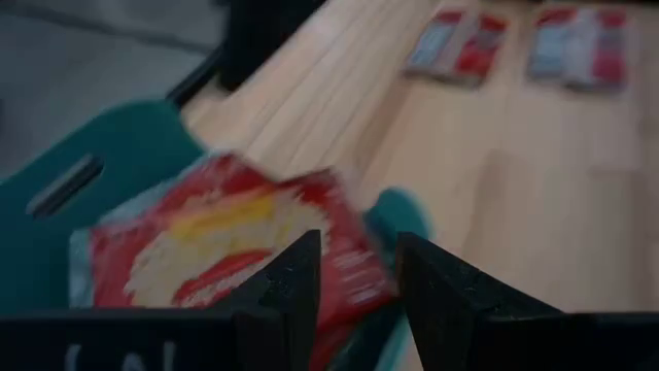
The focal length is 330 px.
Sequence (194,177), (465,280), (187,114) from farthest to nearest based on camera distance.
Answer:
1. (187,114)
2. (194,177)
3. (465,280)

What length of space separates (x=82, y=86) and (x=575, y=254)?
2578 mm

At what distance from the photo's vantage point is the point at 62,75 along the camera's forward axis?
2127 millimetres

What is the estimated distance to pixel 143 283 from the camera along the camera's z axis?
7.12 inches

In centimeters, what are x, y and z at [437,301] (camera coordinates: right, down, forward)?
(2.4, 2.5, 7.5)

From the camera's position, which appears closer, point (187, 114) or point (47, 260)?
point (47, 260)

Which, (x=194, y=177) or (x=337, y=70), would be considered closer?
(x=194, y=177)

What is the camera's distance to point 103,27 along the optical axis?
2.487 meters

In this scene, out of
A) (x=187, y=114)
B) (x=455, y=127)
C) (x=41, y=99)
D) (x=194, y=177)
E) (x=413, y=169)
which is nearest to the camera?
(x=194, y=177)

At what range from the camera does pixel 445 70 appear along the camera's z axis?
42.7cm

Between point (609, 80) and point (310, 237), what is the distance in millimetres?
466

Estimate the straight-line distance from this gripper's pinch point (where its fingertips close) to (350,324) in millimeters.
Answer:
82

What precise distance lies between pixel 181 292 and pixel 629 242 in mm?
353

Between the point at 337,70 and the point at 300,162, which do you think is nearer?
the point at 300,162

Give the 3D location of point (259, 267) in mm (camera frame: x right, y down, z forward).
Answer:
(-39, 43, 182)

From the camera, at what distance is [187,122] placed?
1.376 feet

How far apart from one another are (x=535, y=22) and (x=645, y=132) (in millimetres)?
243

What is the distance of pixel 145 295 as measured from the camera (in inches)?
6.99

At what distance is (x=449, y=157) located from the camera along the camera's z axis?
356mm

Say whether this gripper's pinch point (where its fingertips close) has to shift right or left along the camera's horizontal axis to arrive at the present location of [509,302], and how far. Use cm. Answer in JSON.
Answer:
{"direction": "right", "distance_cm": 2.3}

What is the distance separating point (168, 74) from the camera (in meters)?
2.050

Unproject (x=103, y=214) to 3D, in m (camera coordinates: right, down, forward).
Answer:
(-0.192, 0.022, 0.278)

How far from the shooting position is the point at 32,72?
2160mm

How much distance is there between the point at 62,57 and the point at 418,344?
3.010 m

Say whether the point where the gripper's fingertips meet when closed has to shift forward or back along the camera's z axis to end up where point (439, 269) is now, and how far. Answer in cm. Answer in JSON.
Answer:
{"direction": "back", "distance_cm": 3.4}

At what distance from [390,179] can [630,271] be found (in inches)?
8.33

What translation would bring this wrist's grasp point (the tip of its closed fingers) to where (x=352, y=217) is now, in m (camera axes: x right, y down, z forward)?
(0.003, -0.001, 0.098)
